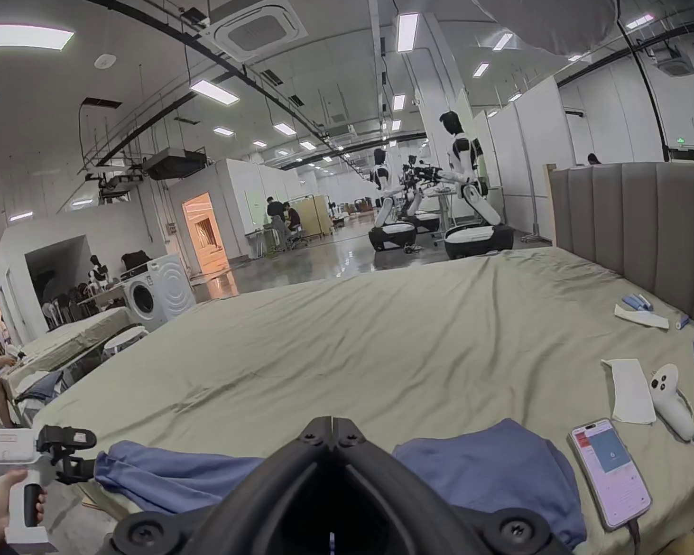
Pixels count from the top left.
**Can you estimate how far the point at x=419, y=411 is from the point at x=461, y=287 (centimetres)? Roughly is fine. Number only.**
54

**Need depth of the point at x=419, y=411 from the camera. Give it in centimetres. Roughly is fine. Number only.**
36

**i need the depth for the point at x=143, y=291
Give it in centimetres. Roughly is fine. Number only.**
250

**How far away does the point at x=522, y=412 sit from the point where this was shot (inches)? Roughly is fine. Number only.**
12

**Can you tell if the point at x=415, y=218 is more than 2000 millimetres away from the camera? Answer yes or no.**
Yes.

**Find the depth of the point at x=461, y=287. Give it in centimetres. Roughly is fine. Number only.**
81

